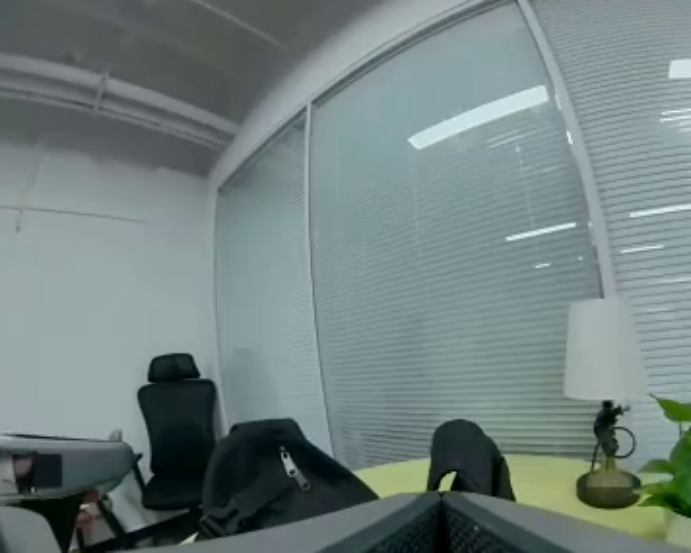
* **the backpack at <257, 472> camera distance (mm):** 282
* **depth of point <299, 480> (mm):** 290
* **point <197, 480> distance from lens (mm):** 1566
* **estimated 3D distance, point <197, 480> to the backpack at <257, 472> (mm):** 1841
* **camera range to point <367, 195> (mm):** 1197
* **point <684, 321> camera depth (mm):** 386
